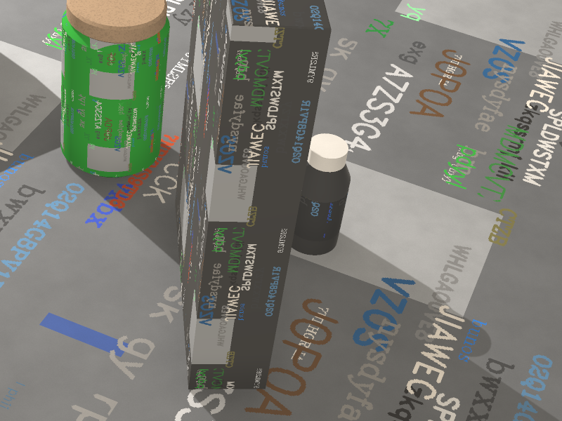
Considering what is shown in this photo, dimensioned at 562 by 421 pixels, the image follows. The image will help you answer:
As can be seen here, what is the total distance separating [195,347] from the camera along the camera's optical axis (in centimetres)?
80.7

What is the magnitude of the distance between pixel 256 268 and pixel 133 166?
0.25 m

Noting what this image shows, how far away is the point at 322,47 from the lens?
25.82 inches

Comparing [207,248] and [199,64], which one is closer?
[207,248]

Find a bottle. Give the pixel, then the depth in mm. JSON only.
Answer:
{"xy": [322, 196], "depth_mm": 912}

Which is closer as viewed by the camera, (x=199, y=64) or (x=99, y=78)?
(x=199, y=64)

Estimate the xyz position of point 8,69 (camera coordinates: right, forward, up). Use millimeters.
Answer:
(-244, 1083, 126)

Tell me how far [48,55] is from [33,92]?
0.06 metres

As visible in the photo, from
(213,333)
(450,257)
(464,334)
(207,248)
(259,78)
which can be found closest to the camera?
(259,78)

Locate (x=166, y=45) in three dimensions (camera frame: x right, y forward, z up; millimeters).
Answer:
(-88, 938, 127)

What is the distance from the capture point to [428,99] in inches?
44.59

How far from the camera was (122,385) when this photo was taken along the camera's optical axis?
831 millimetres

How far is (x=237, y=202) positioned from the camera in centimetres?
72.4

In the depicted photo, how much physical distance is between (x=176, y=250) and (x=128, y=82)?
13.4cm

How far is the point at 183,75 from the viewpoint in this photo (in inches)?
43.74

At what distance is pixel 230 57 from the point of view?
654mm

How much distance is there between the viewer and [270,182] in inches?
28.21

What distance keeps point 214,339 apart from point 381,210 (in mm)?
252
